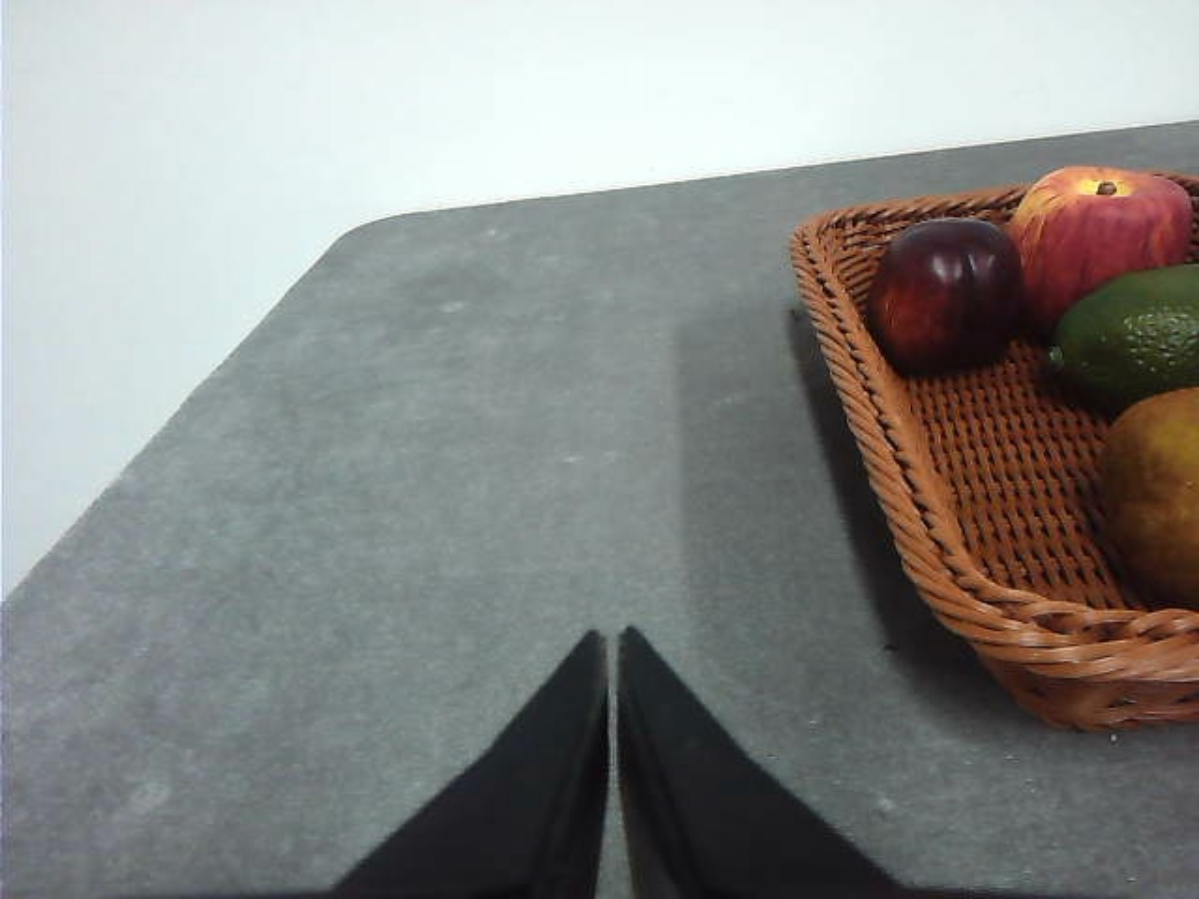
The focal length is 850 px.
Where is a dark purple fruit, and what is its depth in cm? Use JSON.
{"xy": [948, 291], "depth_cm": 34.0}
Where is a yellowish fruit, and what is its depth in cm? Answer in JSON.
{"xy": [1153, 493], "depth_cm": 23.6}
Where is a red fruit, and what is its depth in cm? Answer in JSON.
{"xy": [1100, 227], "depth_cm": 33.6}
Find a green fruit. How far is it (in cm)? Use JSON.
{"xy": [1134, 332], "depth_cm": 30.5}
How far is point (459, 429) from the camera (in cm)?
40.9
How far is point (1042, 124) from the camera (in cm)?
67.1
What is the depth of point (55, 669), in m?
0.30
